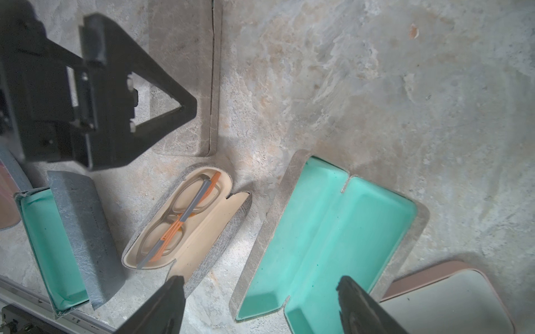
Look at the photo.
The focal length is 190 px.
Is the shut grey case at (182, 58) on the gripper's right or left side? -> Left, I think.
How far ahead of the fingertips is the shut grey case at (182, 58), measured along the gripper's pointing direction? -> 6.7 inches in the pointing direction.
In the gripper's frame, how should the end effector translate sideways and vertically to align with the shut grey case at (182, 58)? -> Shift 3.4 inches left and 4.0 inches up.
